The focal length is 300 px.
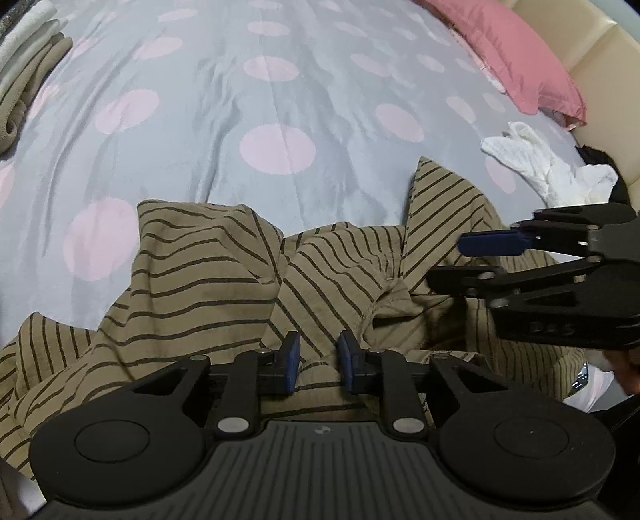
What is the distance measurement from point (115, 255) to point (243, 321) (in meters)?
0.123

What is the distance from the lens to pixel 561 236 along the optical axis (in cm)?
14.4

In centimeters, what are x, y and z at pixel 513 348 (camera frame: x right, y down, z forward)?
(15.6, 6.3, 20.4)

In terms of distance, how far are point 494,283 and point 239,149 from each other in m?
0.234

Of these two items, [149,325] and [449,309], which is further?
[449,309]

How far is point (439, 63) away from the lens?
47.8 cm

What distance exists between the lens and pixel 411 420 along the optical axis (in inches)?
2.46

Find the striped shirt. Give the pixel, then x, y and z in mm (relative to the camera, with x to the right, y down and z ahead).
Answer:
(207, 280), at (-65, 5, 157)

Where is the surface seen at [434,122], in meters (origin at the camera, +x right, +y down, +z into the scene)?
(0.157, -0.213, 0.366)

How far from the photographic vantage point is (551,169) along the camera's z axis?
0.403 m

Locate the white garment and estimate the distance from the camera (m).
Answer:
[548, 172], 0.399 m

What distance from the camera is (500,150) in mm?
385

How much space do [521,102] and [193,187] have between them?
2.615ft

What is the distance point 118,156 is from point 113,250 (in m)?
0.097

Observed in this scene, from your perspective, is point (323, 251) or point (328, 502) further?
point (323, 251)

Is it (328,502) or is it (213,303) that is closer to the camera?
(328,502)

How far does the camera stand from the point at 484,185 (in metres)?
0.348

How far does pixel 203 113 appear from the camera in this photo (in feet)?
0.832

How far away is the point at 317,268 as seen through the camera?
0.190 m
